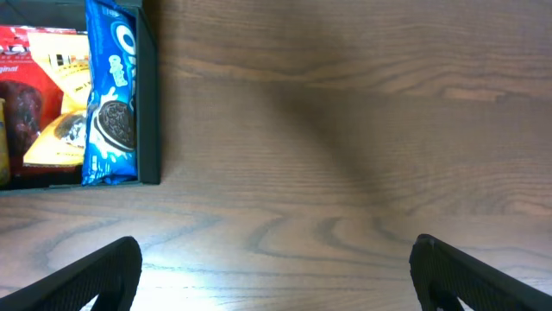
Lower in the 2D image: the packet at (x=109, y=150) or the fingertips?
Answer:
The fingertips.
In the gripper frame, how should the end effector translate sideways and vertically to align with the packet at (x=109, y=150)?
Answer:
14.3 cm to the left, 2.6 cm down.
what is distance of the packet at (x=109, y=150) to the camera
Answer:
24.1 cm.
